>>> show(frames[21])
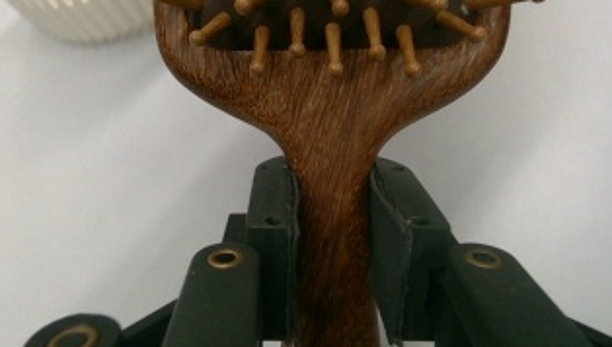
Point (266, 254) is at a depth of 7 centimetres.
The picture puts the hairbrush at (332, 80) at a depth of 8 centimetres.
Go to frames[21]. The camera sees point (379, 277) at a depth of 8 centimetres.
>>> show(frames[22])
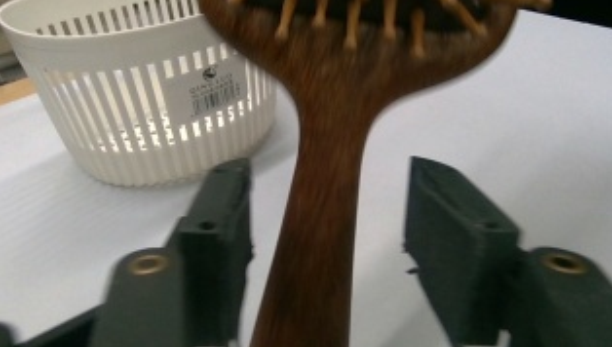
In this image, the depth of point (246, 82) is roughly 25 centimetres.
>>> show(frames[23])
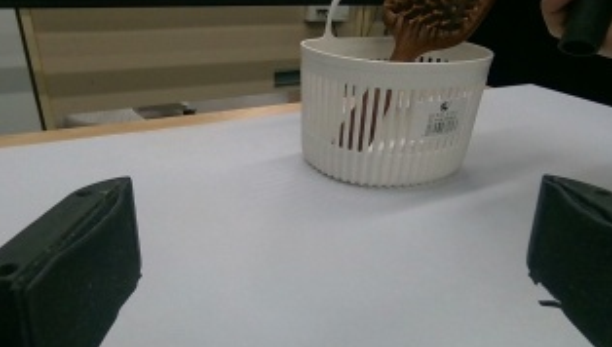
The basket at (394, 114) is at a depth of 31 centimetres.
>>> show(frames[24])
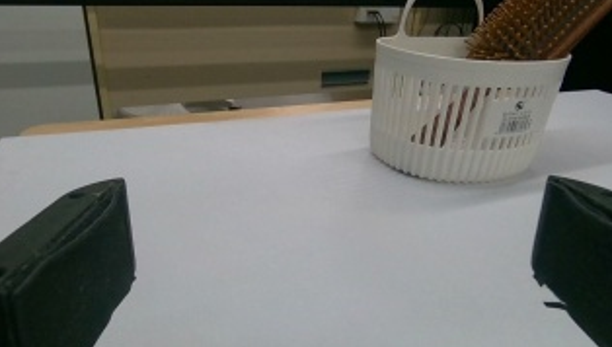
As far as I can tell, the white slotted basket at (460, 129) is 33 centimetres from the camera.
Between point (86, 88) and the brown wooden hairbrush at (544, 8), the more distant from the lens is point (86, 88).
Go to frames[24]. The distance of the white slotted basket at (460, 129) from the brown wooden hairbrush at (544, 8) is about 14 centimetres.
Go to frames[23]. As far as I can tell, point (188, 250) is 26 centimetres from the camera.
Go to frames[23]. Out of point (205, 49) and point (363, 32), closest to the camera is point (205, 49).
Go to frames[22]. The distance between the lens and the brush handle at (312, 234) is 9 centimetres.
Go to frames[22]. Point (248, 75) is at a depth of 25 centimetres.
